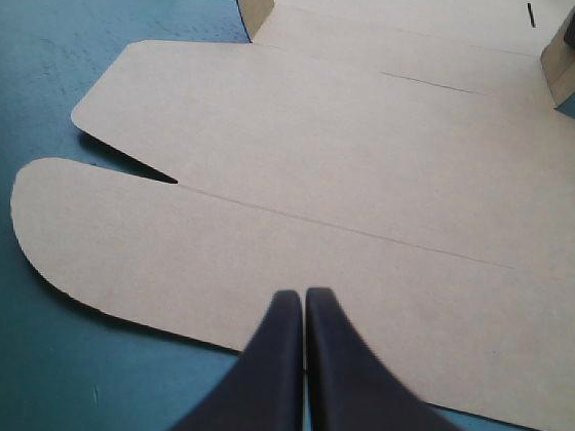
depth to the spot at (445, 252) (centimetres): 33.8
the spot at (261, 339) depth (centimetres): 9.4
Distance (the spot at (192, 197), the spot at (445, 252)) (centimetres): 17.4
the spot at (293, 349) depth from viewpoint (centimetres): 9.0
